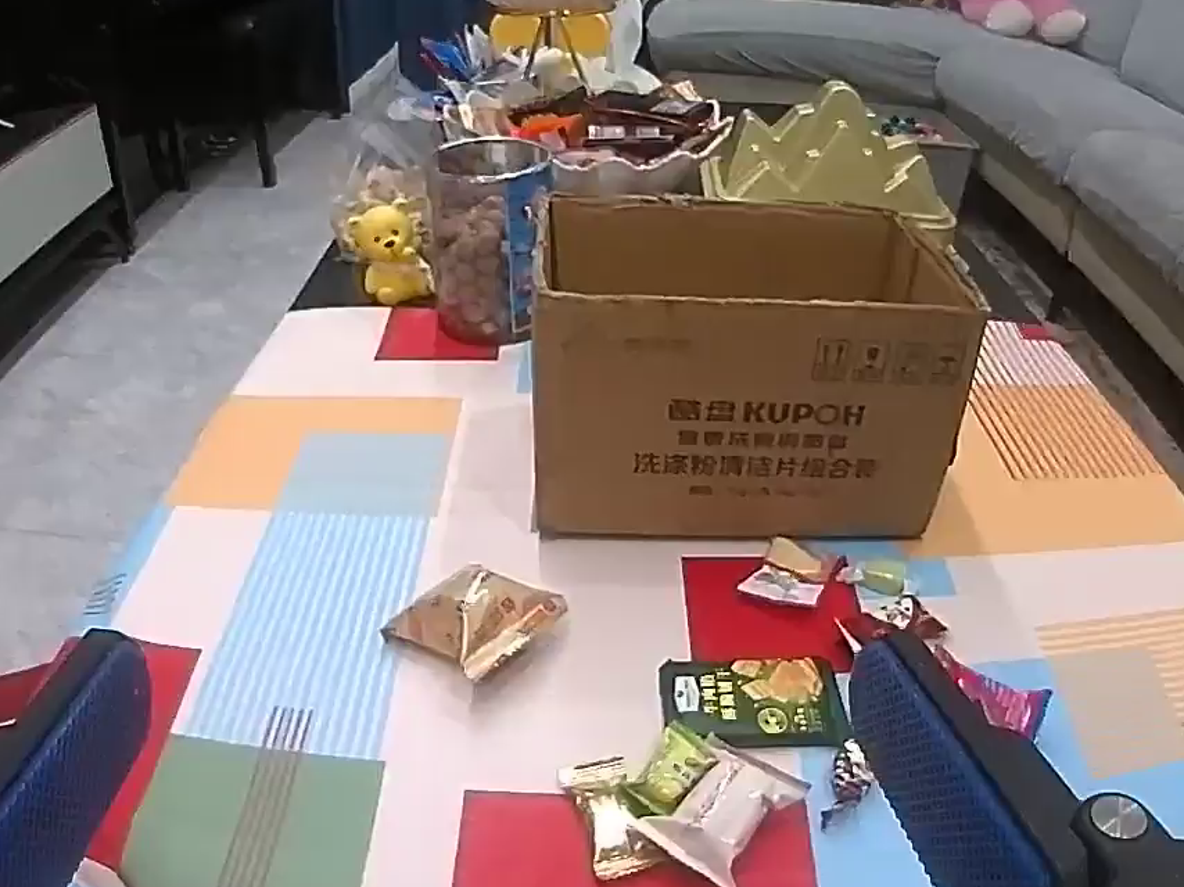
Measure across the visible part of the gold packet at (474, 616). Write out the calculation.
Actual span: about 4.9 cm
Opposite edges: (445, 580), (509, 660)
Span in pixels = sqrt((509 - 445)^2 + (660 - 580)^2) = 102 px
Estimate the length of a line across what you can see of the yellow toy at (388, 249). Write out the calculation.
Actual span: about 8.7 cm
Opposite edges: (376, 205), (403, 302)
Span in pixels = sqrt((403 - 376)^2 + (302 - 205)^2) = 101 px
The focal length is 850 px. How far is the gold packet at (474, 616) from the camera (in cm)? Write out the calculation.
Distance = focal length * actual span / span in pixels = 850 * 4.9 / 102 = 40.8 cm
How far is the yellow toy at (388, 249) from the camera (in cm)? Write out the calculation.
Distance = focal length * actual span / span in pixels = 850 * 8.7 / 101 = 73.2 cm
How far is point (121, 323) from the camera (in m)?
1.628
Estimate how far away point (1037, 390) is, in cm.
58.4
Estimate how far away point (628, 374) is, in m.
0.411
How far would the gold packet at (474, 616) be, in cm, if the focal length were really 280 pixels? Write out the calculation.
Distance = focal length * actual span / span in pixels = 280 * 4.9 / 102 = 13.5 cm
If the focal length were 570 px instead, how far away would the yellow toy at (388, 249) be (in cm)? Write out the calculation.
Distance = focal length * actual span / span in pixels = 570 * 8.7 / 101 = 49.1 cm
